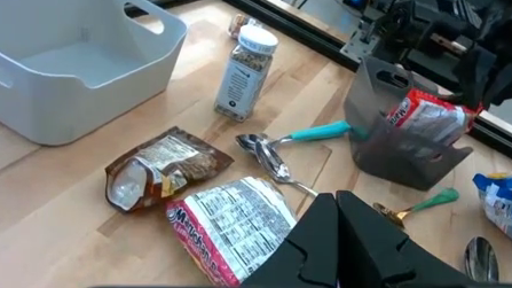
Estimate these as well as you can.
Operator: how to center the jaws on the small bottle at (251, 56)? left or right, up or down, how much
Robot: Left by 64mm, then up by 4mm
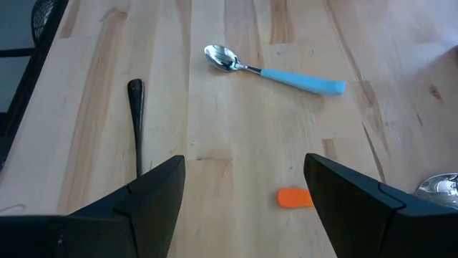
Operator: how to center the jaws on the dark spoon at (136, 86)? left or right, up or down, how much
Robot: Left by 114mm, then up by 7mm
